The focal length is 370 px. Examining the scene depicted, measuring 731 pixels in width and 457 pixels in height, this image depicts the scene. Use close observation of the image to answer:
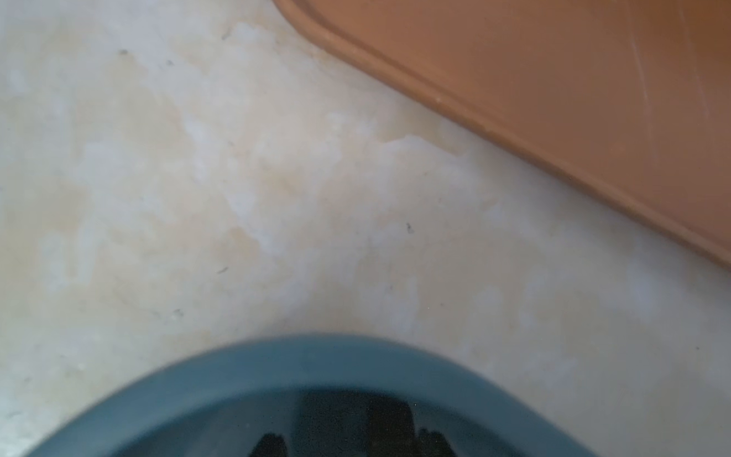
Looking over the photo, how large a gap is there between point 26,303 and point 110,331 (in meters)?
0.022

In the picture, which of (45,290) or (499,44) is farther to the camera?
(499,44)

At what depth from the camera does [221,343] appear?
103 millimetres

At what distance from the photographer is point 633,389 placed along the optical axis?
0.420 feet

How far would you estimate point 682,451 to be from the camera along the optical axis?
13.0cm

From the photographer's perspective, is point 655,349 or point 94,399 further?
point 655,349

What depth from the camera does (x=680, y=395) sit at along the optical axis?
0.431ft

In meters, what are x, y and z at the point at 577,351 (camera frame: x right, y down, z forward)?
(0.069, 0.038, 0.124)

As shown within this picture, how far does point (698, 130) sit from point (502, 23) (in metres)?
0.078

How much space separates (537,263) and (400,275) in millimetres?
46

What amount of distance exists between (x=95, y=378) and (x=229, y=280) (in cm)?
4.1

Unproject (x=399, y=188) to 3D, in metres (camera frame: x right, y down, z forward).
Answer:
(0.010, -0.011, 0.115)

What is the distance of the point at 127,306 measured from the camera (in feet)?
0.323

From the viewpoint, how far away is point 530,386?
0.396 ft

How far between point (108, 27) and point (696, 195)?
0.192m

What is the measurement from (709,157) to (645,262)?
4.1 centimetres

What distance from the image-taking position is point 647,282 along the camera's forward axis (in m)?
0.130

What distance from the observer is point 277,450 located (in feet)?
0.280

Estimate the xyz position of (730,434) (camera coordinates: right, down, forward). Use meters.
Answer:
(0.128, 0.067, 0.135)

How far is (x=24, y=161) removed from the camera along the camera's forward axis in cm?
9.5
